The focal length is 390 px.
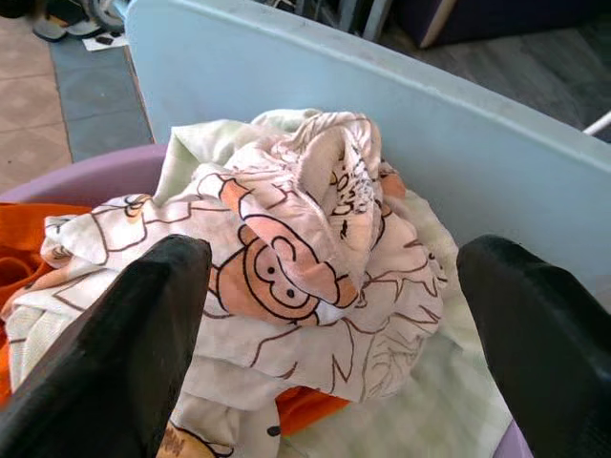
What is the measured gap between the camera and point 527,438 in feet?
0.250

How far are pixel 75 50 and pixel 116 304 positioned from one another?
1.291m

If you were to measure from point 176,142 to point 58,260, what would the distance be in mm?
96

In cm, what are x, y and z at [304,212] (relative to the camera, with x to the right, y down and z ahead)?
(-0.1, -0.4, 15.0)

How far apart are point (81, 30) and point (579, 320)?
136.4cm

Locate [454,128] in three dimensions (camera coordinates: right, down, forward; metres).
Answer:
(0.091, -0.059, 0.238)

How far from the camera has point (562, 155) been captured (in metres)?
0.227

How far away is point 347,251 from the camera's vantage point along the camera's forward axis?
6.18 inches

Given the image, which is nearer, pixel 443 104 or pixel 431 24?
pixel 443 104

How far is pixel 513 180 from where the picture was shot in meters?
0.246

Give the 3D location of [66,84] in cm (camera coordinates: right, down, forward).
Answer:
(-63.4, -36.8, 102.3)

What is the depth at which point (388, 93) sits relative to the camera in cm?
23.9

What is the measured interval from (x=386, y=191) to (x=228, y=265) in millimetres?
94

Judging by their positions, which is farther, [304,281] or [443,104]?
[443,104]

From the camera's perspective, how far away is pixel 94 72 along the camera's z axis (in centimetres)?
105.3

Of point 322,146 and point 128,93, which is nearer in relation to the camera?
point 322,146

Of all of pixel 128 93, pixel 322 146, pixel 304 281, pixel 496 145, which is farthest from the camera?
pixel 128 93

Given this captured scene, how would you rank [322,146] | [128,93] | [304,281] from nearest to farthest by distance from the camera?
[304,281] → [322,146] → [128,93]

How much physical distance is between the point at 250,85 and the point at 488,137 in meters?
0.158

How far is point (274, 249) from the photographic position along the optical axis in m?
0.139

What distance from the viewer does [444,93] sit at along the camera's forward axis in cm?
23.2

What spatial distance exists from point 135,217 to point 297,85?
0.144m

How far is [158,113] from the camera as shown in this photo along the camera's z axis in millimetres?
317
